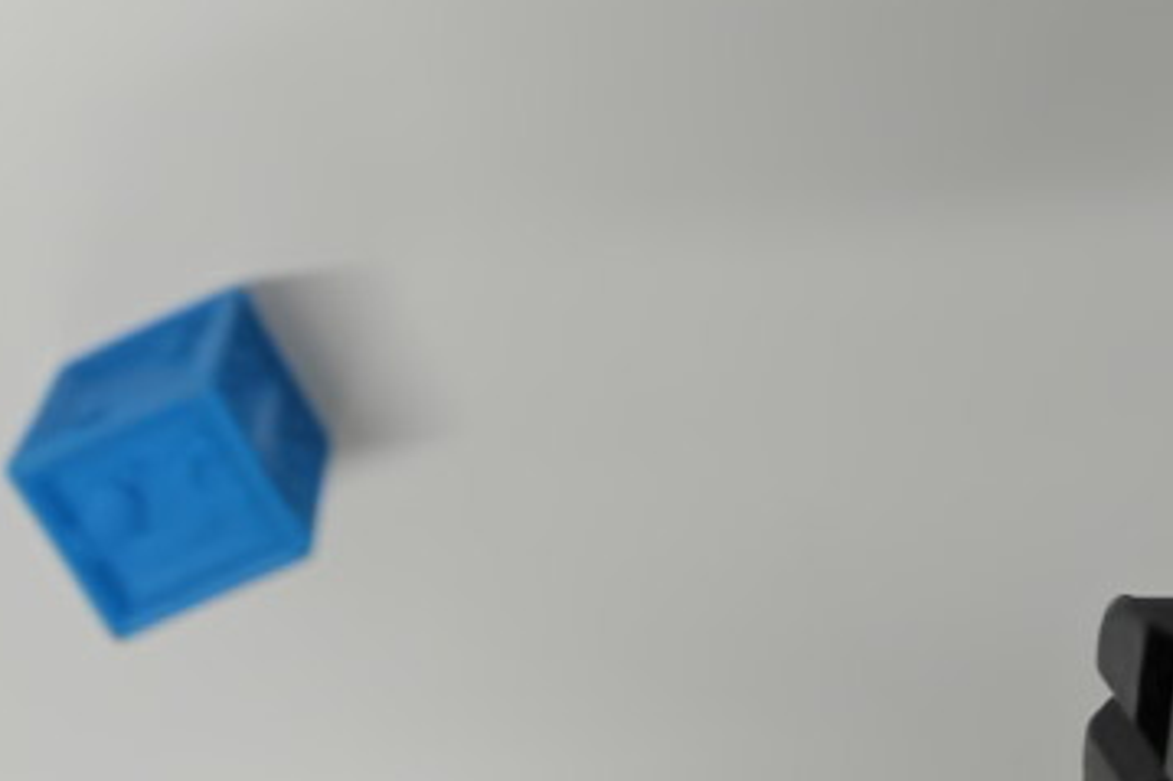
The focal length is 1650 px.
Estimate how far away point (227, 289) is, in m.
0.422
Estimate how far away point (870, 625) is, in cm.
45.7
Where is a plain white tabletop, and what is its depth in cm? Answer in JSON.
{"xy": [645, 60], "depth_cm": 40.0}
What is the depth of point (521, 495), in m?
0.444
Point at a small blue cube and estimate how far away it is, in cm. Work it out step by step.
Pixel: (171, 459)
Edges: (43, 532), (309, 399)
Apparent size = sqrt((309 - 43)^2 + (532 - 399)^2) = 297 px
Physical size ≈ 7.4 cm
Depth = focal length * physical size / apparent size = 1650 * 7.4 / 297 = 41.1 cm
